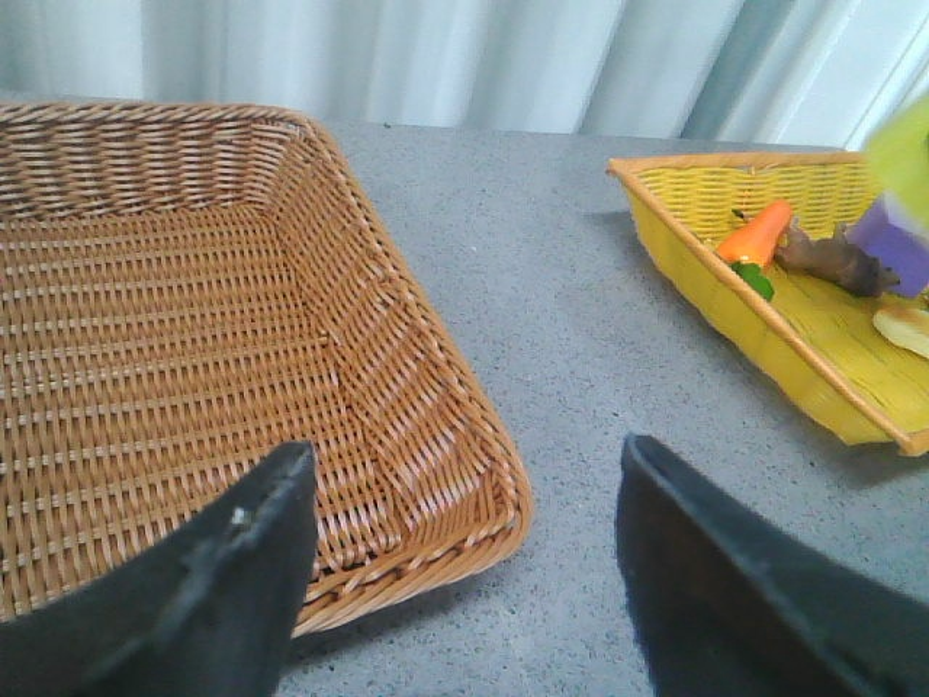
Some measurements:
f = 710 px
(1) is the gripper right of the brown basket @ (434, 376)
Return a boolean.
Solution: True
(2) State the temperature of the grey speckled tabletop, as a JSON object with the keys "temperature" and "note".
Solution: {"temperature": null, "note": "can't tell from the photo"}
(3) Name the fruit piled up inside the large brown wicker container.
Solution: None; the container looks empty.
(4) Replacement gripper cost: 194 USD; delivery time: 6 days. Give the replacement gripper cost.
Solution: The replacement gripper costs 194 USD.
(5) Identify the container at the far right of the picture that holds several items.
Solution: A yellow basket.
